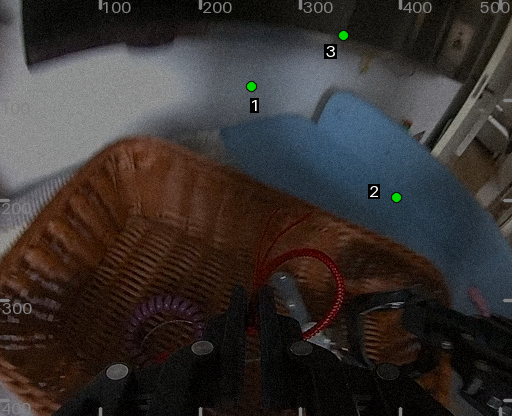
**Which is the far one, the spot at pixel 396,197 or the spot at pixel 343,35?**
spot at pixel 396,197

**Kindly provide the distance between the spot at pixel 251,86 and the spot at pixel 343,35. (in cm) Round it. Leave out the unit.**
15

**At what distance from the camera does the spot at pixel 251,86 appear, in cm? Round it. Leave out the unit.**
32

